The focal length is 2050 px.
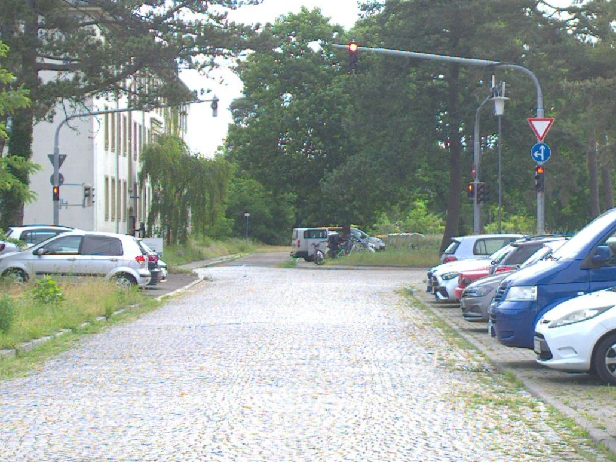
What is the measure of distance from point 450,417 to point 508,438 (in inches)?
64.7

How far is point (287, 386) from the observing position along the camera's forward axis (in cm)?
2036

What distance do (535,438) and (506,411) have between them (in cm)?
273

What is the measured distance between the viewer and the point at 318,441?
14766mm

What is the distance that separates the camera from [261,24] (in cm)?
6635

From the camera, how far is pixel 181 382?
2088 cm

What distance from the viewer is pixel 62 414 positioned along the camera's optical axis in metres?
17.2

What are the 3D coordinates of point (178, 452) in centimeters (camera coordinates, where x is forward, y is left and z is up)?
(1404, 89, -151)

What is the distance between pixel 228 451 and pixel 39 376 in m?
9.14

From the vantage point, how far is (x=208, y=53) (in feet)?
214

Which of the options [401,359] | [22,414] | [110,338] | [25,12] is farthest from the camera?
[25,12]

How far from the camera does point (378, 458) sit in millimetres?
13818

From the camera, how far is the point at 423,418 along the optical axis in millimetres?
16923

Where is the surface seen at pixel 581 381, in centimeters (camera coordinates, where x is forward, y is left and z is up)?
(2225, -297, -162)

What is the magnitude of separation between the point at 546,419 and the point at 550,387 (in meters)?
3.09

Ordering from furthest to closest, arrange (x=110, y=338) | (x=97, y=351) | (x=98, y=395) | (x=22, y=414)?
1. (x=110, y=338)
2. (x=97, y=351)
3. (x=98, y=395)
4. (x=22, y=414)

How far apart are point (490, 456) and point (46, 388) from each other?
7443mm

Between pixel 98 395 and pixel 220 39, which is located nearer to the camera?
pixel 98 395

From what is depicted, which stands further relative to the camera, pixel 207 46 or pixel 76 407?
pixel 207 46

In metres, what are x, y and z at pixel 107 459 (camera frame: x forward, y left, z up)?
(13.58, 1.33, -1.50)

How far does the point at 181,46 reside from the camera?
6370 centimetres

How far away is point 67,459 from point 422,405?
5.17 meters

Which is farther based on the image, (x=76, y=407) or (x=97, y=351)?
(x=97, y=351)
